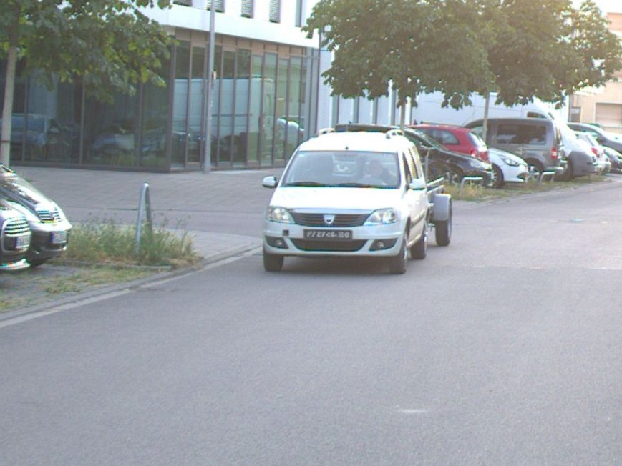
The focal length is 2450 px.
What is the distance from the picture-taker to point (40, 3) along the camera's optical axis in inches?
1090

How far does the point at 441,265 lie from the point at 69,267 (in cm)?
511

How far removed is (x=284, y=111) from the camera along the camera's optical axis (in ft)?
241

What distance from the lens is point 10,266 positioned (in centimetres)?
2375

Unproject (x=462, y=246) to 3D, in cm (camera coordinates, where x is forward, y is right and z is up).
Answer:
(3506, 217, -20)

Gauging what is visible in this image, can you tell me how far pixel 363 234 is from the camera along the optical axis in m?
28.7

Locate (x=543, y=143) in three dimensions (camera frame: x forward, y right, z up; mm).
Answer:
(66631, 6339, 2423)

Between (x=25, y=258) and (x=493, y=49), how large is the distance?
30769mm

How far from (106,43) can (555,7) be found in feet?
120

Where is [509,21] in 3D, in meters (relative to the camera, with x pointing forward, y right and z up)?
(54.64, 4.44, 4.71)

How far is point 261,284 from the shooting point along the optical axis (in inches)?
1074

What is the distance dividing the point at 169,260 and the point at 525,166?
3377cm

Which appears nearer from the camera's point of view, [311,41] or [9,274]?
[9,274]

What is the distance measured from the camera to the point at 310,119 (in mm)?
67121

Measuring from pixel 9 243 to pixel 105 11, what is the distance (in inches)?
247

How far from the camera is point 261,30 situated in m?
60.5

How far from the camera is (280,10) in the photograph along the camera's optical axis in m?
62.9

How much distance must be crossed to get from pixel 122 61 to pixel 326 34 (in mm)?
38457

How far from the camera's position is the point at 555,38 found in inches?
2498
